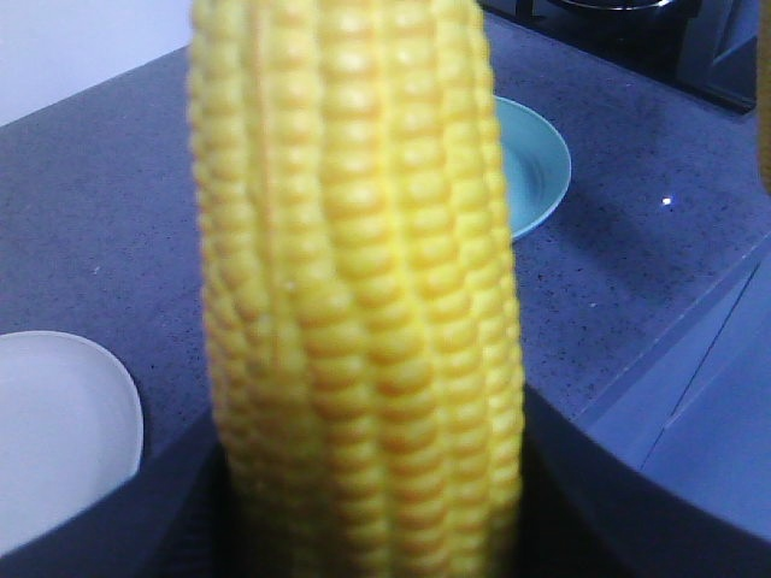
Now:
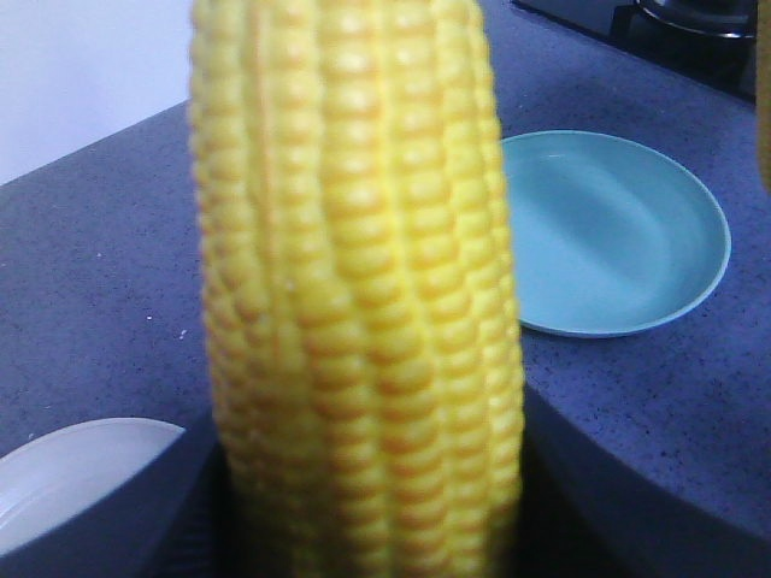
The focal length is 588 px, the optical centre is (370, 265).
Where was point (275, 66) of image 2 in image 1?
moved
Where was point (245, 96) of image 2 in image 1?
moved
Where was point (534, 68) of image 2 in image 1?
hidden
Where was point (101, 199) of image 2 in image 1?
[46, 166]
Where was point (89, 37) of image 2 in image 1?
[37, 18]
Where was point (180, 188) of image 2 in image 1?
[119, 156]
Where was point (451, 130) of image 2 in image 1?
moved
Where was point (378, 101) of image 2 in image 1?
moved
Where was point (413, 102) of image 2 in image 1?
moved
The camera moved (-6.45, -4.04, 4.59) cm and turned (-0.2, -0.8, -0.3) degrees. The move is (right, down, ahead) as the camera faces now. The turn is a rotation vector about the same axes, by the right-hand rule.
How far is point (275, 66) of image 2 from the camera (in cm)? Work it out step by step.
Same point in image 1: it moved, so can't triangulate
Depth ≈ 8.2 cm
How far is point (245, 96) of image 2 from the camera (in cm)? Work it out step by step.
Same point in image 1: it moved, so can't triangulate
Depth ≈ 8.4 cm
